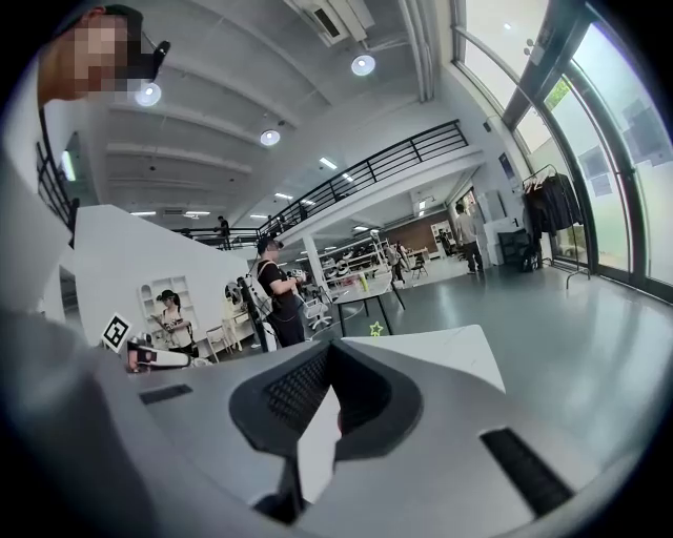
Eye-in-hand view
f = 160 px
the depth at point <359, 186>, in centimeters? A rough figure will do. Just the number. -> 431
What's the distance to point <195, 293> from the camera position, in centimeters? A rough figure will do. Just the number. -> 275
What's the depth of point <220, 256> in this frame, in centimeters? A rough figure will do. Just the number. -> 353
What is the distance between point <478, 301> and point <359, 186>, measured point to point, in centimeters? A rough figure will do. Just the number. -> 400
